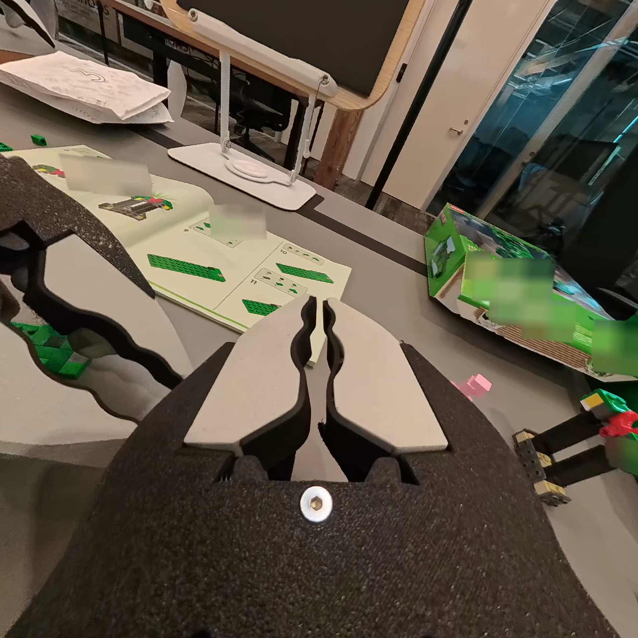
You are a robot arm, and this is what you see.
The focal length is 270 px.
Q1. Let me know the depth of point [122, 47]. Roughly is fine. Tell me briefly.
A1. Along the camera's viewing axis, point [122, 47] is 3.7 m out.

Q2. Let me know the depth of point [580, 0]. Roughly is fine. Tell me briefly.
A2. Along the camera's viewing axis, point [580, 0] is 2.4 m out.

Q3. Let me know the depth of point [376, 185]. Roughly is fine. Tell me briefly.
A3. Along the camera's viewing axis, point [376, 185] is 1.5 m out.

